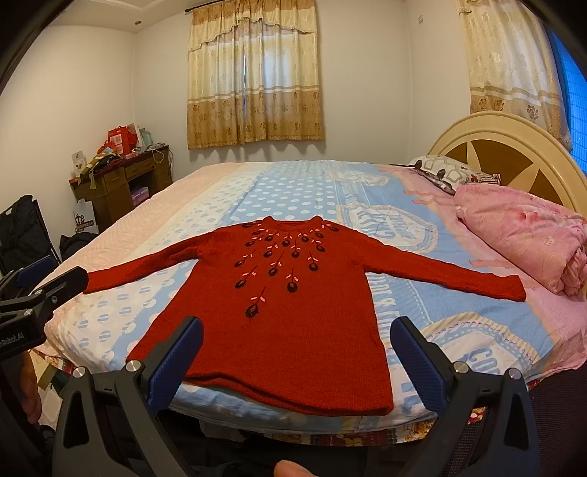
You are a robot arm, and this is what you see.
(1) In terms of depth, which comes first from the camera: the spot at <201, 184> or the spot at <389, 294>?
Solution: the spot at <389, 294>
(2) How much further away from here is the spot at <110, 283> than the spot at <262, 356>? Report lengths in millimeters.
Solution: 144 millimeters
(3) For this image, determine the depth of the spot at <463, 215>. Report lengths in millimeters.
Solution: 647 millimeters
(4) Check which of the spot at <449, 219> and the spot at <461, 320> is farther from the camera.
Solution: the spot at <449, 219>
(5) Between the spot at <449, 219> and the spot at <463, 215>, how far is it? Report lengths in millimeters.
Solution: 57 millimeters
